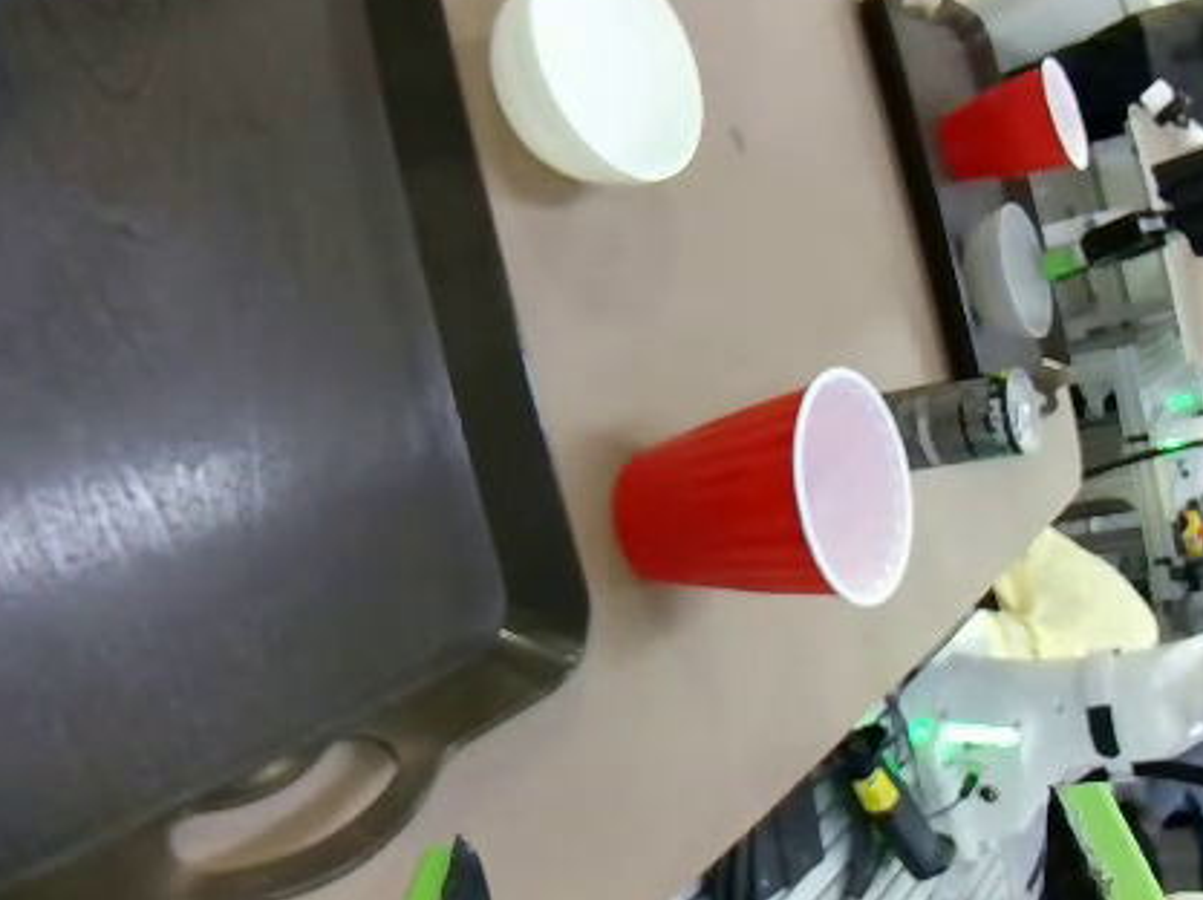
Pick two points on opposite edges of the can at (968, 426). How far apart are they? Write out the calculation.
True size ≈ 4.7 cm
Edge pixels: (959, 381), (975, 461)
Size in the image = √((975 − 959)² + (461 − 381)²) = 82 px
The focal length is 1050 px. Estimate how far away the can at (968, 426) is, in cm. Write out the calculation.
Distance = focal length × true size / size in the image = 1050 × 4.7 / 82 = 60.2 cm
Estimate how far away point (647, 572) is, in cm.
45.9
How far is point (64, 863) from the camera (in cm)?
23.0
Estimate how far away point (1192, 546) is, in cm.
239.8
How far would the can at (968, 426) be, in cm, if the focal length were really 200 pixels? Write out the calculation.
Distance = focal length × true size / size in the image = 200 × 4.7 / 82 = 11.5 cm
